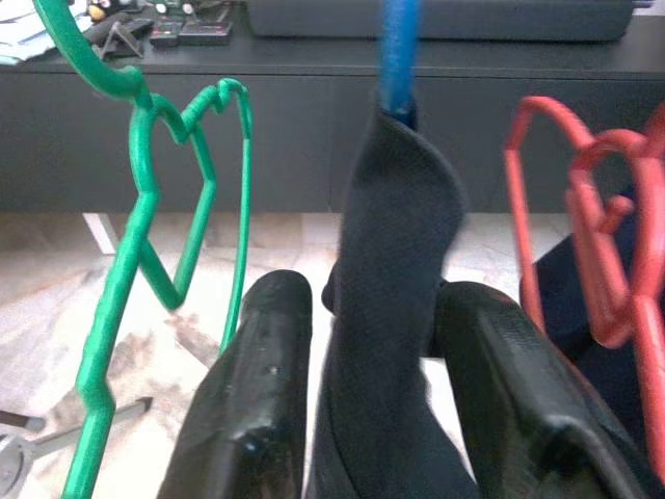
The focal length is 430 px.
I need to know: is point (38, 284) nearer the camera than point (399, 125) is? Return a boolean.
False
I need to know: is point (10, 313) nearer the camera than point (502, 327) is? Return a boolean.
False
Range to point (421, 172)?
It's 0.083 m away.
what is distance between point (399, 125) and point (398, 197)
Best guess: 0.014 m.
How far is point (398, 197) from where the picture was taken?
It's roughly 0.084 m from the lens.
